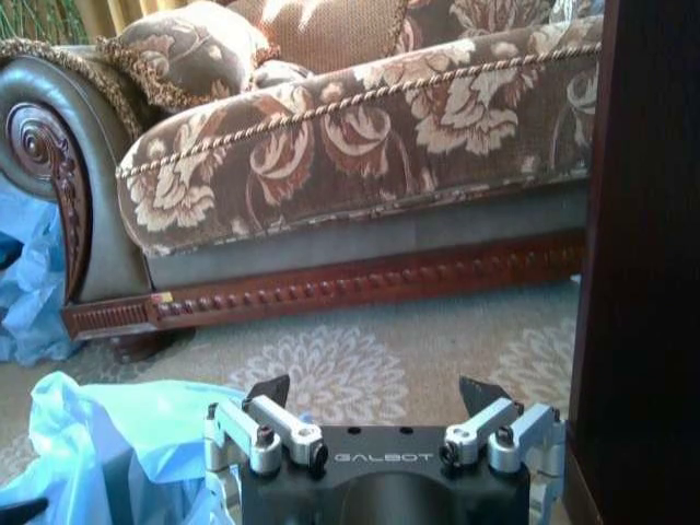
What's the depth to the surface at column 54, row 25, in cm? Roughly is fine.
around 189 cm

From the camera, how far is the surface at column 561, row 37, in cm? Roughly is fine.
around 65 cm

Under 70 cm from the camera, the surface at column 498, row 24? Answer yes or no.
no

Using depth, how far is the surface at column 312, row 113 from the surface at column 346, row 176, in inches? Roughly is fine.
around 4 in

